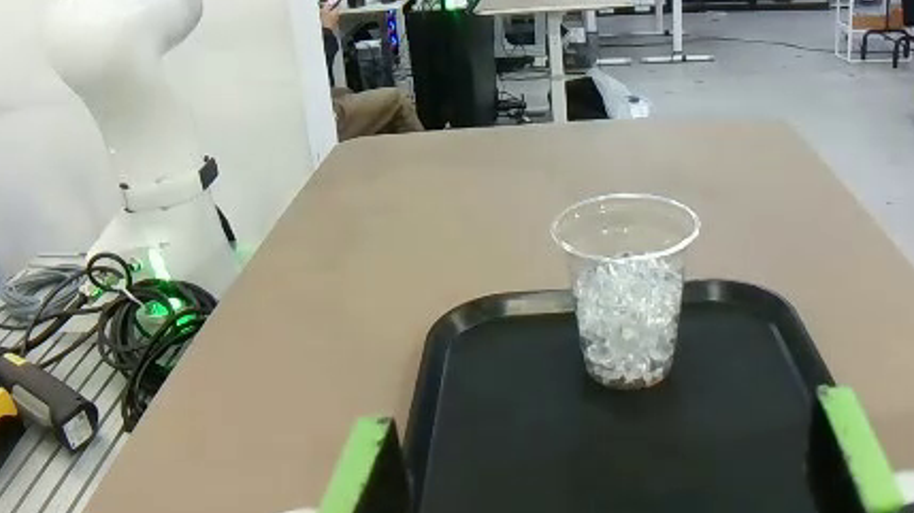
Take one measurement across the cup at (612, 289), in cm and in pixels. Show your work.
Actual span: about 11.8 cm
Edges: (594, 379), (632, 195)
Apparent span = sqrt((632 - 594)^2 + (379 - 195)^2) = 188 px
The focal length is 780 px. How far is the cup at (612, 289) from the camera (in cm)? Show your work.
Distance from the camera = focal length * actual span / apparent span = 780 * 11.8 / 188 = 49.0 cm
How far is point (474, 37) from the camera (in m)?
3.10
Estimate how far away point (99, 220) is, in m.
2.06
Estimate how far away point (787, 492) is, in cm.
36.9
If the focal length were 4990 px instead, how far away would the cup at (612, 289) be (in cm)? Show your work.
Distance from the camera = focal length * actual span / apparent span = 4990 * 11.8 / 188 = 313.2 cm
